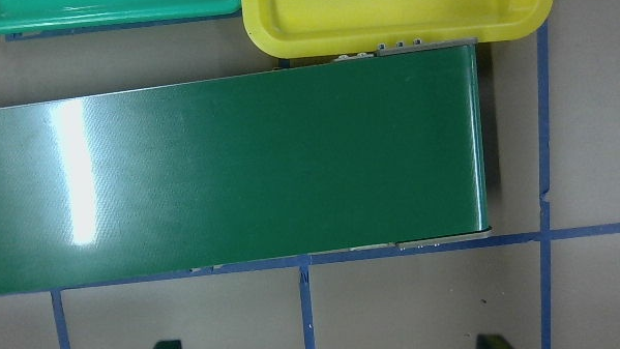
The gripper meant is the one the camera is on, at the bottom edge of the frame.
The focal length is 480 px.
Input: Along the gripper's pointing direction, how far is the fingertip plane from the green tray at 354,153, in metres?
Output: 0.234 metres
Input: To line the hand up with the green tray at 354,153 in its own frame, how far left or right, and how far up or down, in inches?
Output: Right by 1.5 inches; up by 1.9 inches
